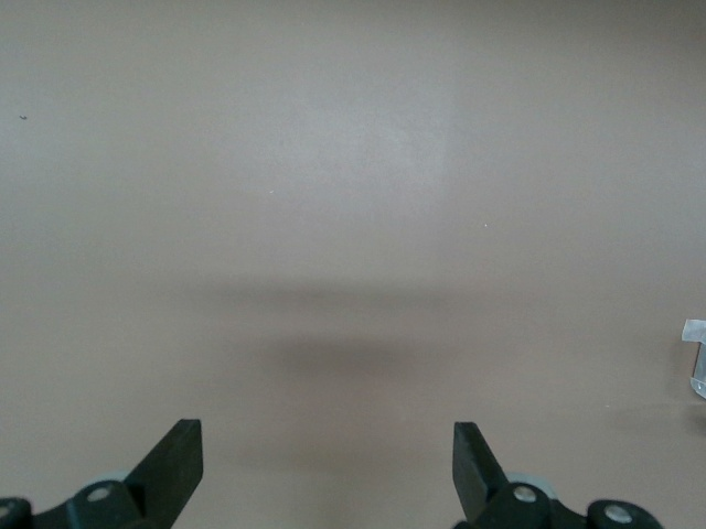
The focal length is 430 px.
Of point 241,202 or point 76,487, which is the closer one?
point 241,202

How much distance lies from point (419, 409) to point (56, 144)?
0.58 meters

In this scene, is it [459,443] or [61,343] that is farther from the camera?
[61,343]

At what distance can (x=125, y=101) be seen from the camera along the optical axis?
521mm

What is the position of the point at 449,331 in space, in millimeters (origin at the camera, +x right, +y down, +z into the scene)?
(125, 83, 573)

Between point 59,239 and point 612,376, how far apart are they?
0.76 metres

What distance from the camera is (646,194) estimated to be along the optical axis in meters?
0.55

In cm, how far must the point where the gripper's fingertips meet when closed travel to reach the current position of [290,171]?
42.3

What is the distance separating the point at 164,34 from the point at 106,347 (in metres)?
0.41

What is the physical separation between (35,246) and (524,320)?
648mm

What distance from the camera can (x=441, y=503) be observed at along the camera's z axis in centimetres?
61.3

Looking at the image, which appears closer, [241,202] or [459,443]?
[459,443]

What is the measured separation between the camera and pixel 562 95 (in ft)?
1.73

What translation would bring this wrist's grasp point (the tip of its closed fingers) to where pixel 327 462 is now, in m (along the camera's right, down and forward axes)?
(-0.031, 0.211, 0.438)

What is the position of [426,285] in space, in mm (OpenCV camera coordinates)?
(92, 22, 563)

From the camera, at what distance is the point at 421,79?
521 millimetres

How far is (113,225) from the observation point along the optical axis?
1.788ft

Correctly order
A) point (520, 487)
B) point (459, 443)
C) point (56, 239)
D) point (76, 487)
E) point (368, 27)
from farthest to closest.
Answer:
point (76, 487), point (56, 239), point (368, 27), point (459, 443), point (520, 487)

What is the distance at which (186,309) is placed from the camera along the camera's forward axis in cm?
56.4

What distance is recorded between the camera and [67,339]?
0.57m

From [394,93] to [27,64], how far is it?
44.5cm

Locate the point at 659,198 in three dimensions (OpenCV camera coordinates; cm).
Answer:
(39.2, -9.1, 54.9)

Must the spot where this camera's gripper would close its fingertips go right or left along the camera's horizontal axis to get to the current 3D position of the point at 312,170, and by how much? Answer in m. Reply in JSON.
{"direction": "left", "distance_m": 0.045}

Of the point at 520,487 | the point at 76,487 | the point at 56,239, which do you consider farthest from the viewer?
the point at 76,487

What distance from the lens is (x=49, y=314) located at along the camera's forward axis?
0.56 meters

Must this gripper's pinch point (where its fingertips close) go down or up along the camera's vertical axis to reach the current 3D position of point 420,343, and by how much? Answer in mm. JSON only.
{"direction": "down", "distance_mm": 37}

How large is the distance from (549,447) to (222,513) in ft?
1.57
